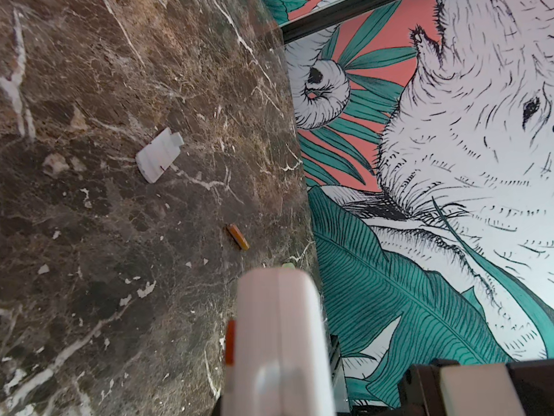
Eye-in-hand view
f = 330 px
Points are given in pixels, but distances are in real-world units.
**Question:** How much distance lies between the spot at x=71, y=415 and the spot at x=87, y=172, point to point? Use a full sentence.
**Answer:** distance from the spot at x=71, y=415 to the spot at x=87, y=172 is roughly 13.7 cm

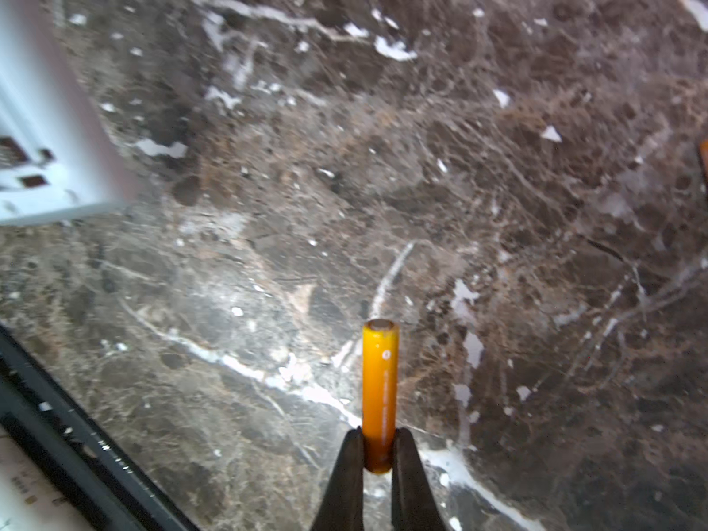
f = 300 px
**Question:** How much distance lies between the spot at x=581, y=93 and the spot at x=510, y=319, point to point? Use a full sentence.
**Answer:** distance from the spot at x=581, y=93 to the spot at x=510, y=319 is roughly 10.2 cm

